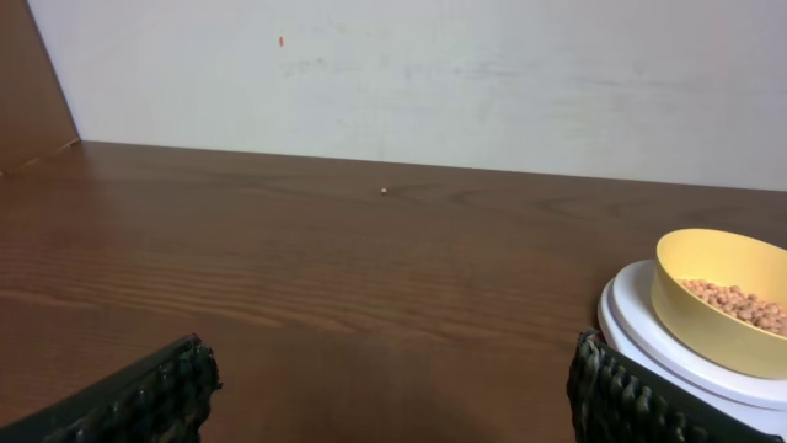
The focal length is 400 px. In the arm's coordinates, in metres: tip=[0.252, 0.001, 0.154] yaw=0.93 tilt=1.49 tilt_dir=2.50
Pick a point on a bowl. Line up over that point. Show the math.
Bowl: at (722, 257)
Going straight down, the gripper lands: below the picture
Error right in the picture ≈ 0.262 m
Error up in the picture ≈ 0.191 m
Picture right, in the arm's axes = (cos(yaw), sin(yaw)) = (cos(0.93), sin(0.93)) = (0.598, 0.802)
Picture up, in the arm's axes = (-sin(yaw), cos(yaw)) = (-0.802, 0.598)
Move = error right × picture right + error up × picture up = 0.262 × (0.598, 0.802) + 0.191 × (-0.802, 0.598) = (0.003, 0.324) m
Goal = tip + move = (0.252, 0.001) + (0.003, 0.324) = (0.255, 0.325) m
Distance to move = √(0.003² + 0.324²) = 0.324 m
Lined up before the move (within 0.02 m)? 0.324 ≥ 0.02, so no
